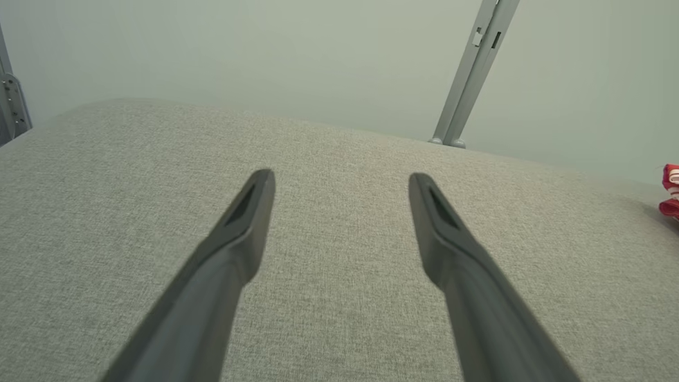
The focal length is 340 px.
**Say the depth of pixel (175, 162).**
12 inches.

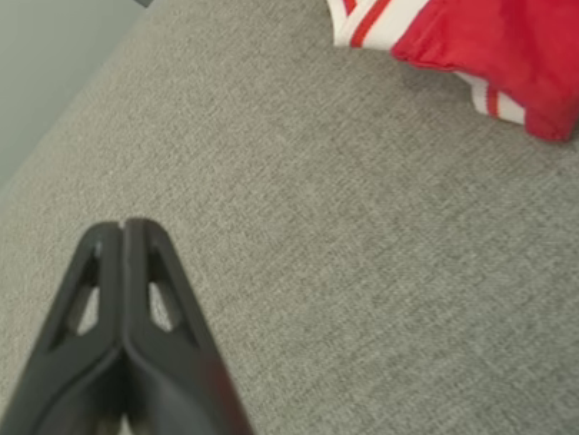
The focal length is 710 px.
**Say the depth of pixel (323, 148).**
9 inches.

